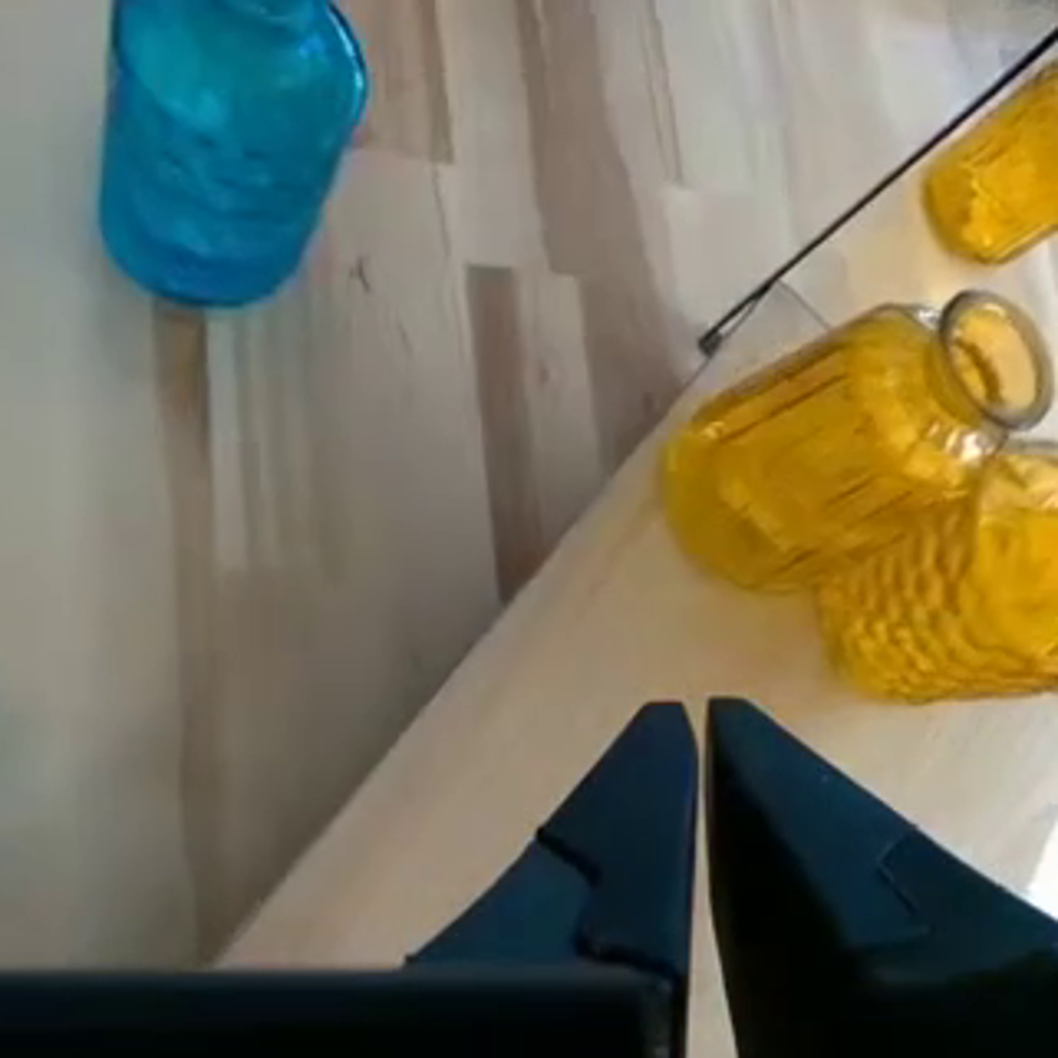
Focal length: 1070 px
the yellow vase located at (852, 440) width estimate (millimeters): 54
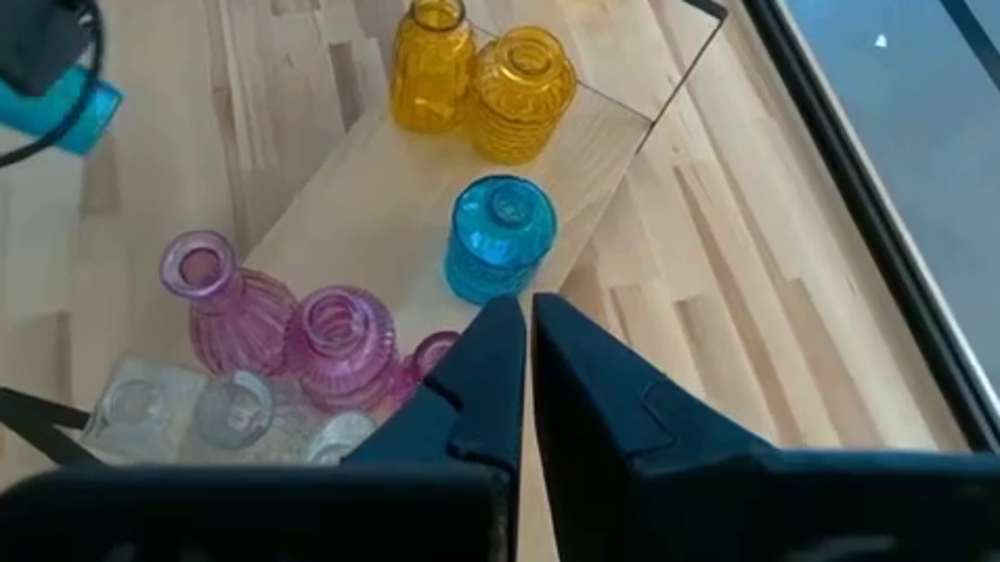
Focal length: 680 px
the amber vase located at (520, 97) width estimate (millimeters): 64
